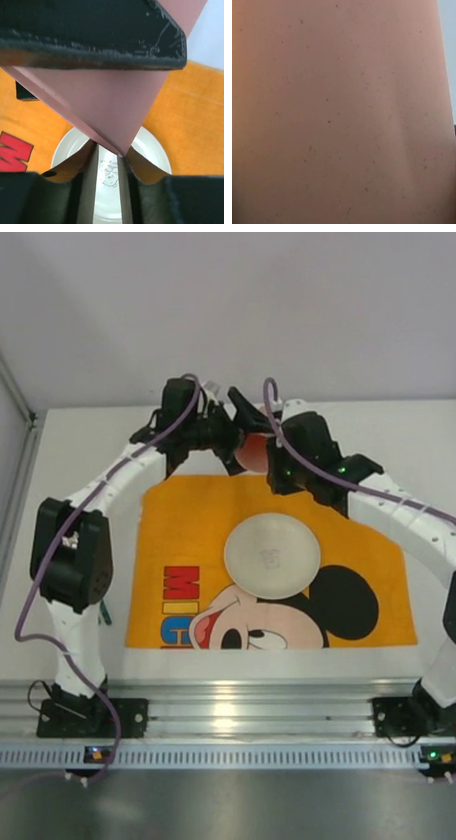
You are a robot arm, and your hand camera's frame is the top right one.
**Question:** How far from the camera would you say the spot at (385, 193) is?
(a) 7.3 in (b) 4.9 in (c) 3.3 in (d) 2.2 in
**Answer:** c

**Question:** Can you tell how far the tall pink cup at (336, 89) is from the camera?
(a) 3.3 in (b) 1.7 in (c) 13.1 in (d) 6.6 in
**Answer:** a

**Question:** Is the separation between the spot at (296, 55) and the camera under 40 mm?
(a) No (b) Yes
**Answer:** a

